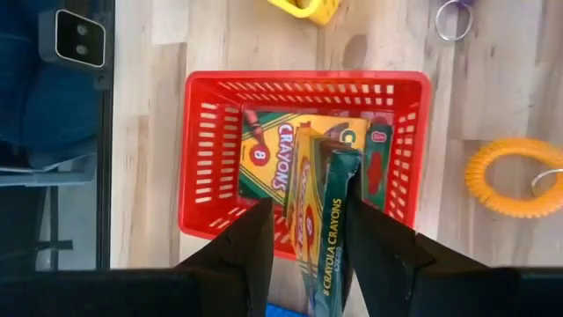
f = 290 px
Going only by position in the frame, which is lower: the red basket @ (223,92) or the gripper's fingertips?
In the frame, the gripper's fingertips appear lower than the red basket @ (223,92).

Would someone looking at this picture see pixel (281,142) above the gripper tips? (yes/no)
Yes.

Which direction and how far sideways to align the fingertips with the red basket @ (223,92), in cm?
My estimate is 5.7 centimeters to the left.

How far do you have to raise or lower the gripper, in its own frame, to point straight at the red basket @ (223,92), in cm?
Move the gripper 2.7 centimeters up.

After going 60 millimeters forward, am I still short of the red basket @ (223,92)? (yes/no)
Yes

